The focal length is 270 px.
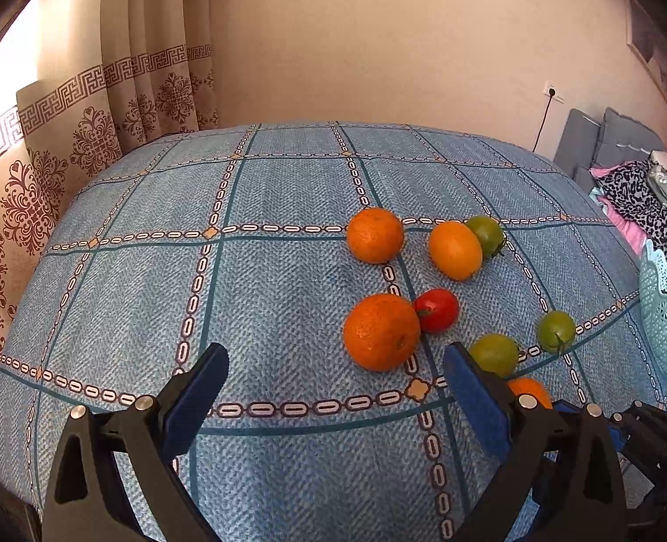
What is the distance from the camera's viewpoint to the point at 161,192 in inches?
8.73

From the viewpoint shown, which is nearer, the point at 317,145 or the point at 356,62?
the point at 317,145

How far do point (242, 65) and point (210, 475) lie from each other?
42.96 inches

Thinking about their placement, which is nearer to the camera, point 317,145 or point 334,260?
point 334,260

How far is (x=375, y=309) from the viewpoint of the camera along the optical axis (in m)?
0.121

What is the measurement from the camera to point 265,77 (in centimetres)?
78.4

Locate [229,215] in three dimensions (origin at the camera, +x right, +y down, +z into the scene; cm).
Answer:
(-8.2, -4.4, 20.1)

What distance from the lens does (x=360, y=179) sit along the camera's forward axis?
9.92 inches

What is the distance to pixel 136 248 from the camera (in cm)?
17.1

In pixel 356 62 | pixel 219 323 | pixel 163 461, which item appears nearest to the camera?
pixel 163 461

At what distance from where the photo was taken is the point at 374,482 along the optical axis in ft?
0.310

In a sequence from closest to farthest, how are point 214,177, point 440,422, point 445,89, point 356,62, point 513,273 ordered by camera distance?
point 440,422, point 513,273, point 214,177, point 356,62, point 445,89

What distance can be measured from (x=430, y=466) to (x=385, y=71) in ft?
3.617

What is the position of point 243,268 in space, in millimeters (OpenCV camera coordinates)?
(-58, -2, 169)

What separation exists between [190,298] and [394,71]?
105.4 centimetres

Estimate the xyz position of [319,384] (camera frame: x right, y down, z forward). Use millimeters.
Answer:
(-7, 56, 126)

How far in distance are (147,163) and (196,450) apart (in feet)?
1.125

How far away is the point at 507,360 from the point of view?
115mm

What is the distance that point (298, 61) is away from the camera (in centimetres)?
75.3

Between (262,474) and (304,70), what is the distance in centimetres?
107.1

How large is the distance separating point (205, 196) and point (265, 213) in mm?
66

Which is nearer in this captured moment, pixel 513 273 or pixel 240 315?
pixel 240 315

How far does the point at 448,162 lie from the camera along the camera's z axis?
1.006 feet
